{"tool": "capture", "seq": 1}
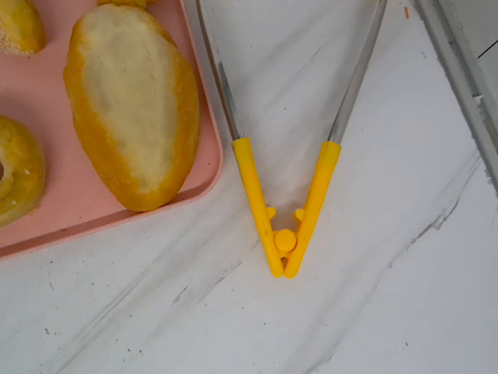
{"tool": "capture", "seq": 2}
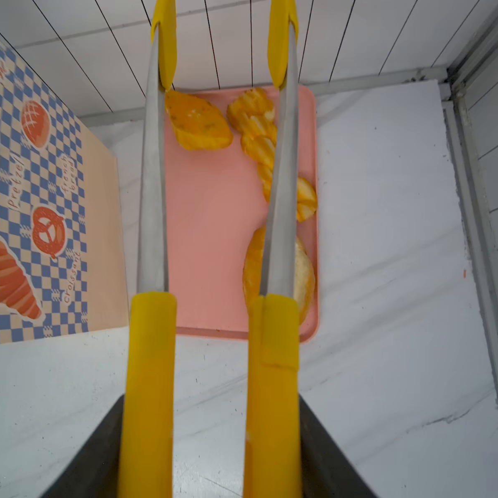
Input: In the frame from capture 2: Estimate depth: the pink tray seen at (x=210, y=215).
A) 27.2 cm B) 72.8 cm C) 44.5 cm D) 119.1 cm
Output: C) 44.5 cm
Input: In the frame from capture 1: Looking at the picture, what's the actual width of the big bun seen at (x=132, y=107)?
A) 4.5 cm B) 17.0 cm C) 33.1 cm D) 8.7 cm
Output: D) 8.7 cm
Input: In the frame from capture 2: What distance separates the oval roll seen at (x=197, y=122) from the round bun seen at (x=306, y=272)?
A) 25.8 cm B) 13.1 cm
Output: A) 25.8 cm
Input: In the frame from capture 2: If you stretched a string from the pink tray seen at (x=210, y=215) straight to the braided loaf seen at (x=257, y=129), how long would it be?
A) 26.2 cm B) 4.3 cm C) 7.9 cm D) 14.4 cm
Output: D) 14.4 cm
